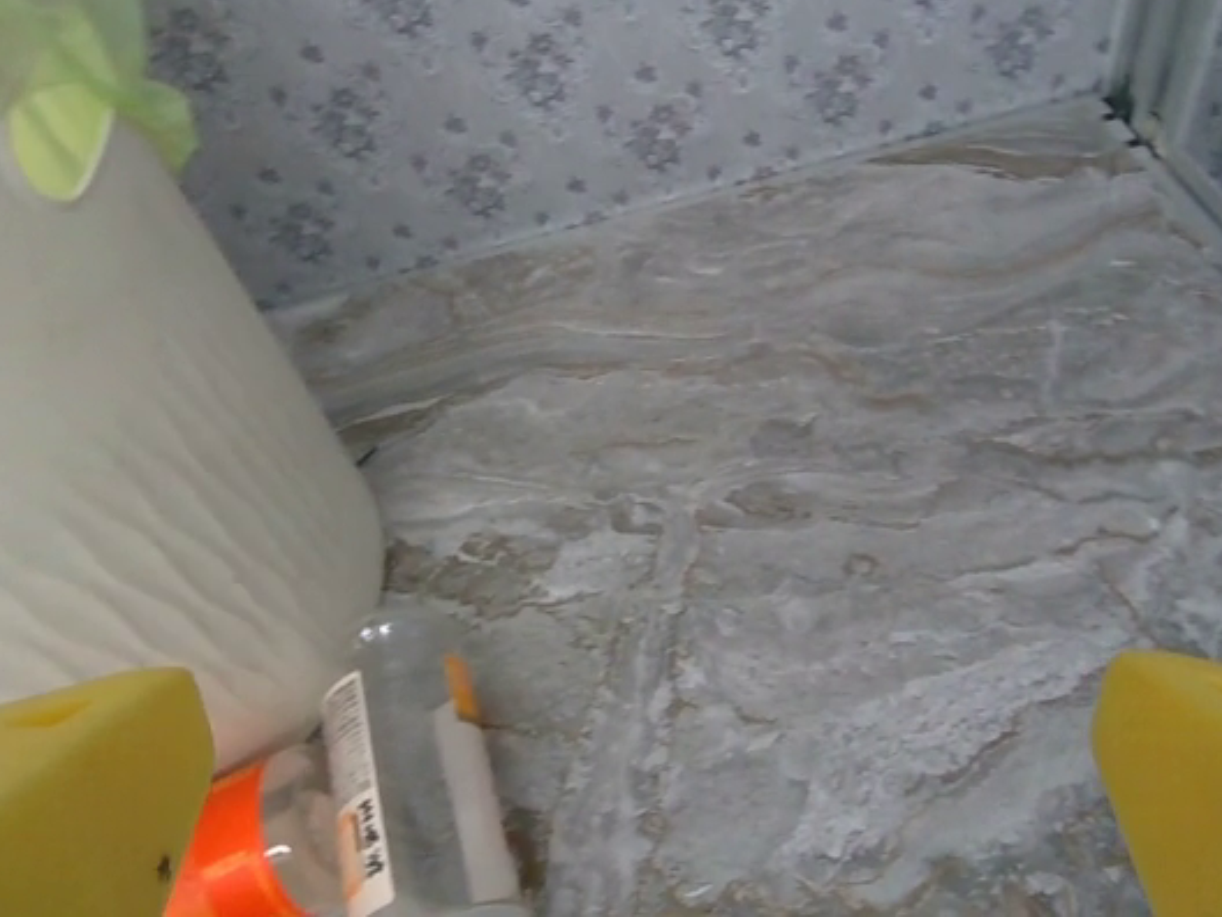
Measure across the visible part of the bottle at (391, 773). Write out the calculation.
Physical span ≈ 5.4 cm
Endpoints: (335, 787), (486, 752)
Apparent span = √((486 - 335)² + (787 - 752)²) = 155 px
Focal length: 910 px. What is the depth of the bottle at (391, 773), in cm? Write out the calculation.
Depth = focal length × physical span / apparent span = 910 × 5.4 / 155 = 31.7 cm
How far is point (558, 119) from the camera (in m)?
0.542
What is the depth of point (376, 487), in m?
0.472
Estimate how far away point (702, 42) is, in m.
0.521
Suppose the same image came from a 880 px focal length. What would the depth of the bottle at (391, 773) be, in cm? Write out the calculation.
Depth = focal length × physical span / apparent span = 880 × 5.4 / 155 = 30.7 cm
